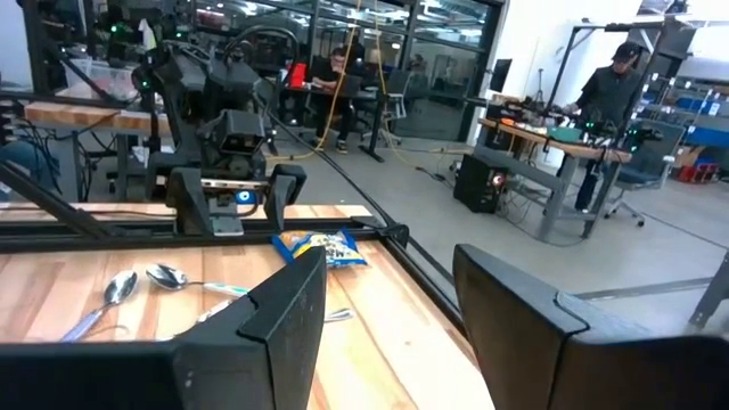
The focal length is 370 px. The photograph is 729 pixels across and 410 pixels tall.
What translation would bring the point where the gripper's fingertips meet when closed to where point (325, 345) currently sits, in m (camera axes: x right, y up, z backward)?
(-0.060, -0.169, -0.374)

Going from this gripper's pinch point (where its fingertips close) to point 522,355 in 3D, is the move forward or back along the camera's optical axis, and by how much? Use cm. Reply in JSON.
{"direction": "back", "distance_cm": 3.8}

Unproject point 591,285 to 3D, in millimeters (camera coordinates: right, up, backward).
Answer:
(1602, -583, -2577)

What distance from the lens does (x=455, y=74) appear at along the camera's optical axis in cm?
544.0

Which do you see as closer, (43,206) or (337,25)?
(43,206)

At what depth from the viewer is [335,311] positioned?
1.805ft

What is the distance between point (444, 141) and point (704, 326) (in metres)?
3.969

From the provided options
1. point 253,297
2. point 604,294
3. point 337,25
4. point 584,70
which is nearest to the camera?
point 253,297

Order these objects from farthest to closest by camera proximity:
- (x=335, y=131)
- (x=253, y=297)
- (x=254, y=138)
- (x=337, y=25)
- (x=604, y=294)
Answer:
(x=335, y=131) > (x=337, y=25) > (x=604, y=294) > (x=254, y=138) > (x=253, y=297)

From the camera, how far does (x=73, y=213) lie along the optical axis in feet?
1.817

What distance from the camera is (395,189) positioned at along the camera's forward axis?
3792mm

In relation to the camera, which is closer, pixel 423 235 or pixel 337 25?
pixel 423 235

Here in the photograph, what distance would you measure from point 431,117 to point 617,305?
12.570ft

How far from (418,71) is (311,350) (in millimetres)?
5610

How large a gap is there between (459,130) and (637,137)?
2.697 meters

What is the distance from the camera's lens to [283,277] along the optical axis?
83 millimetres

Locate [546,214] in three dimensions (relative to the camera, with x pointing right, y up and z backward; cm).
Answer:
(156.5, -10.8, -315.8)

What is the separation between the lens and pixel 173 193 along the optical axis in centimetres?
41.2

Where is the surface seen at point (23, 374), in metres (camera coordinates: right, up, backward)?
(-0.031, -0.016, -0.034)

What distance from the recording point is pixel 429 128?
18.597 ft

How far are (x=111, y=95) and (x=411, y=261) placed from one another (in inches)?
57.05

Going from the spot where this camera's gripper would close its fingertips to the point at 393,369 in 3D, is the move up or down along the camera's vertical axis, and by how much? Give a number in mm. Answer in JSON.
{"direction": "down", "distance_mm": 192}

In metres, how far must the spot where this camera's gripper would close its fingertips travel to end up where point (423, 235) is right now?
2.852

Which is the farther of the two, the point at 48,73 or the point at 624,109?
the point at 624,109

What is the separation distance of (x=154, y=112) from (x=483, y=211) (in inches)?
116.55

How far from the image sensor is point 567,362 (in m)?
0.058

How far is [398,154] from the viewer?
5179 millimetres
